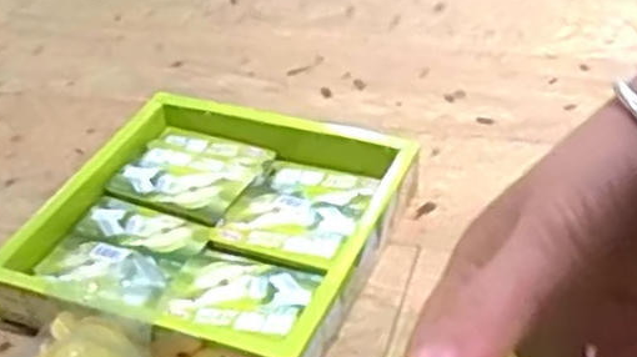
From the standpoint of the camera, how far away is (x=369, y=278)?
561 millimetres

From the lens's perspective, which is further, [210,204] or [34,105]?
[34,105]

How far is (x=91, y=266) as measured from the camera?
56.2 cm

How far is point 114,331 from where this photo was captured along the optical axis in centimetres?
49.3

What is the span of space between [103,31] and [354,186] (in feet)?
1.102

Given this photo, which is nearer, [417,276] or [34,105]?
[417,276]

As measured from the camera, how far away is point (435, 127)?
0.679 meters

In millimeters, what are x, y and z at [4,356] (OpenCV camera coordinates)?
(-186, 105, 534)

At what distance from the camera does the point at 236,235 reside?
0.575 m

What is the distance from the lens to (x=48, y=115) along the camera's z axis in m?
0.735

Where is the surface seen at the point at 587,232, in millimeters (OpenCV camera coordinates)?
(74, 15, 251)

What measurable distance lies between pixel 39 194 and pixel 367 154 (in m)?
0.236

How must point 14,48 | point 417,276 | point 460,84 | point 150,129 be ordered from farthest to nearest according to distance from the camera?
point 14,48
point 460,84
point 150,129
point 417,276

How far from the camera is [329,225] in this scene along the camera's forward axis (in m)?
0.581

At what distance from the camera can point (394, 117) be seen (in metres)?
0.699

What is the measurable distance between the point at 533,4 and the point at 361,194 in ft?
1.059

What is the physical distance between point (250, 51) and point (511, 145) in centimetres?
25.4

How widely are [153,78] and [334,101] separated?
0.509 feet

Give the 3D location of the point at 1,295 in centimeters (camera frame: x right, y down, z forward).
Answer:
(-19.0, 7.0, 54.4)

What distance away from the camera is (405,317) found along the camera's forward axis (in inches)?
21.00

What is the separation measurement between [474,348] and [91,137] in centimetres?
51.0

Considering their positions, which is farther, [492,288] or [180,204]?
[180,204]

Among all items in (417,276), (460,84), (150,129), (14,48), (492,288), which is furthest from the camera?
(14,48)
